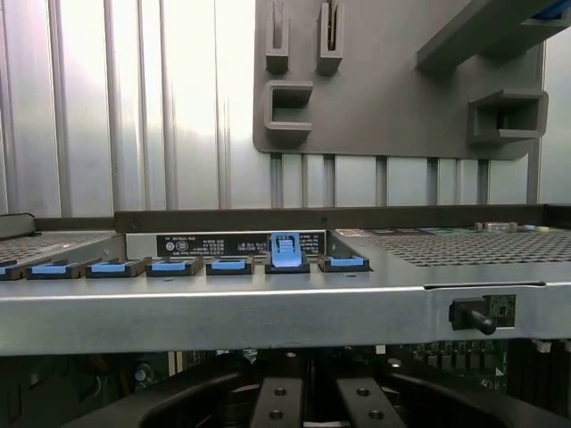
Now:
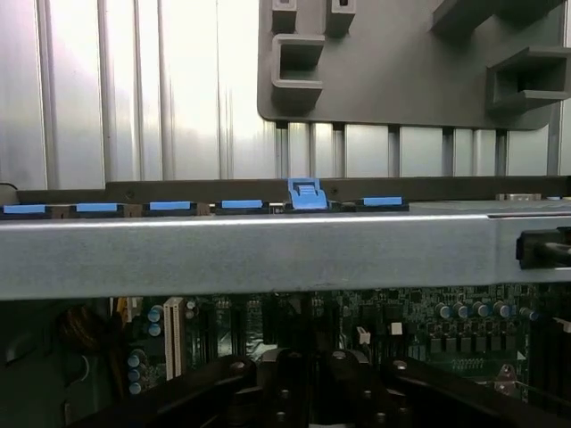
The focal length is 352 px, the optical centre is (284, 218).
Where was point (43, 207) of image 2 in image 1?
[64, 268]
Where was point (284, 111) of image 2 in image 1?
[277, 144]
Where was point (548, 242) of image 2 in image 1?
[474, 310]
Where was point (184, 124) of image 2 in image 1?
[185, 156]
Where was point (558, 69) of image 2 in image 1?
[532, 108]
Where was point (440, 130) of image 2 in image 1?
[425, 160]
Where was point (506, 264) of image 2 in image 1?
[441, 325]
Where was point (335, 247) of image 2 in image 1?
[299, 313]
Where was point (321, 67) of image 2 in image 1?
[312, 105]
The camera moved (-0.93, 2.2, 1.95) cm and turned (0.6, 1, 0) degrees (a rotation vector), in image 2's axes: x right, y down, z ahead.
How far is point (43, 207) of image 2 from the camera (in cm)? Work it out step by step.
Same point in image 1: (64, 268)
Lens distortion: small
Corrected for the turn = (64, 268) rotated by (-0.6, -1, 0) degrees = (55, 272)
Disparity in y = 272 − 207 = 65 px
Pixels from centre = 272 − 218 = 54 px
Depth = (focal length × move down − pixels from centre × move ahead) ÷ disparity = (352 × 2.2 − 54 × 1.95) ÷ 65 = (774.4 − 105.3) ÷ 65 = 669.1 ÷ 65 = 10.3 cm
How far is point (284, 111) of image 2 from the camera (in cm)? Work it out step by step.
Same point in image 1: (277, 144)
Lens distortion: small
Corrected for the turn = (277, 144) rotated by (-0.6, -1, 0) degrees = (271, 148)
Disparity in y = 148 − 111 = 37 px
Pixels from centre = 148 − 218 = -70 px
Depth = (focal length × move down − pixels from centre × move ahead) ÷ disparity = (352 × 2.2 − (-70) × 1.95) ÷ 37 = (774.4 − (-136.5)) ÷ 37 = 910.9 ÷ 37 = 24.6 cm
